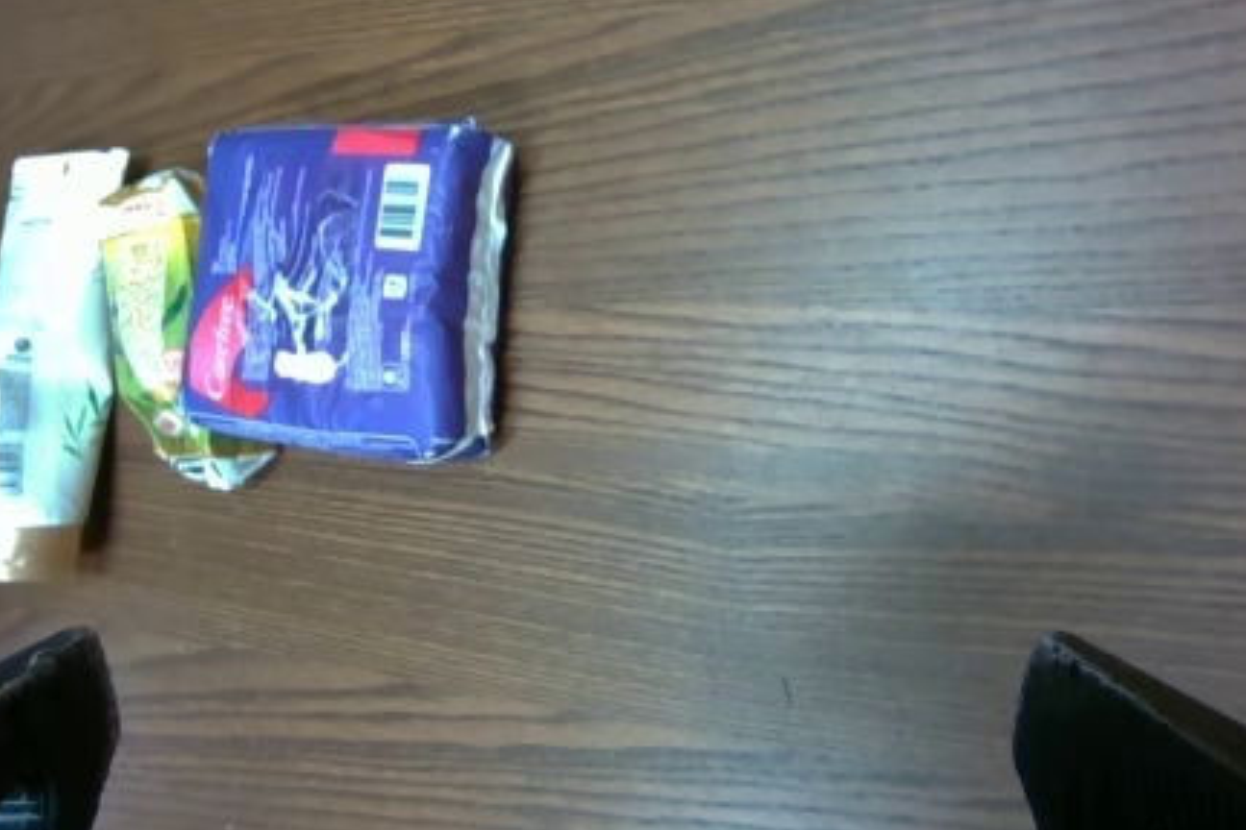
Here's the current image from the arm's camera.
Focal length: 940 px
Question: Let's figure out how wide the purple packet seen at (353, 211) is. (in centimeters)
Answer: I'd put it at 12.6 cm.

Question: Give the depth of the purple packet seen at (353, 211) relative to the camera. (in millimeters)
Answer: It's roughly 360 mm from the lens.

